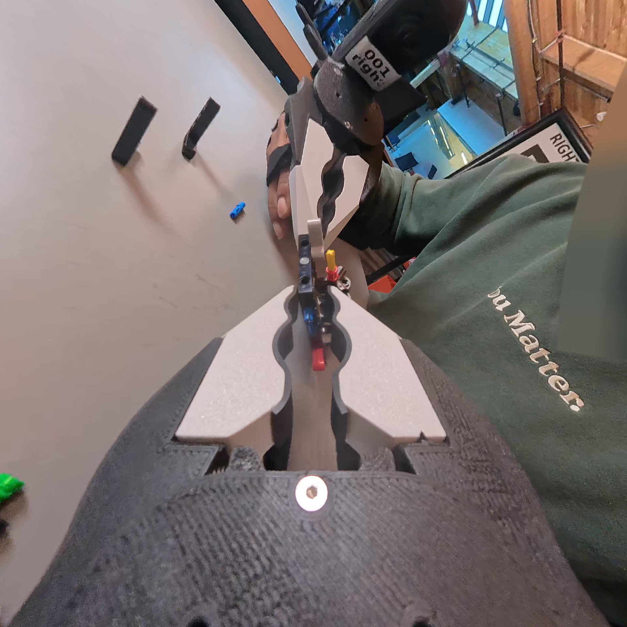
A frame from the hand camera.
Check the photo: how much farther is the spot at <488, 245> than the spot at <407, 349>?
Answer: 8.0 inches
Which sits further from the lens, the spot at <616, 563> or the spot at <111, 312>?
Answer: the spot at <616, 563>
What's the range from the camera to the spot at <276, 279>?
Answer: 8.7 inches
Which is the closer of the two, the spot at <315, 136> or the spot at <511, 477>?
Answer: the spot at <511, 477>
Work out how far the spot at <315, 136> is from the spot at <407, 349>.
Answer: 7.3 inches
